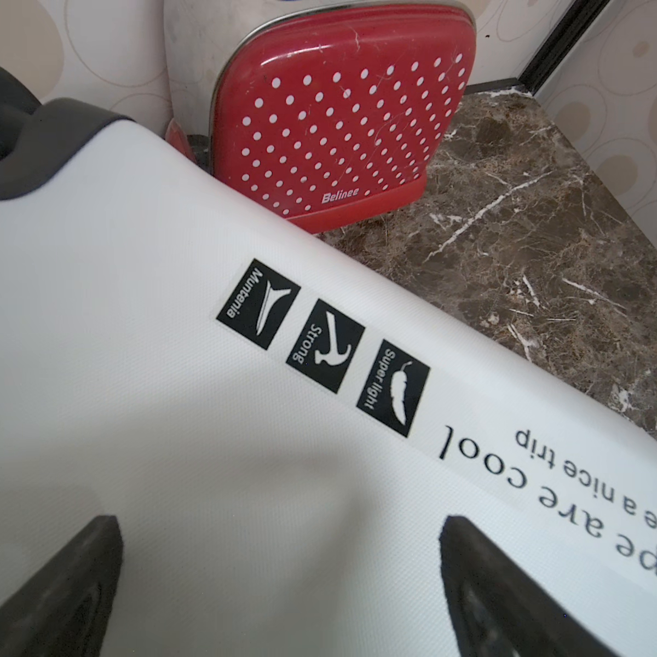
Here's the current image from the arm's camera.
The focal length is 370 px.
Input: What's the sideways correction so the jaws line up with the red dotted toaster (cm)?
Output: Right 2.9 cm
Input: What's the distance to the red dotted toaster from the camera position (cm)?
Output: 27.1 cm
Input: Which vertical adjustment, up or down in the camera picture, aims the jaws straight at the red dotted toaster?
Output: Up
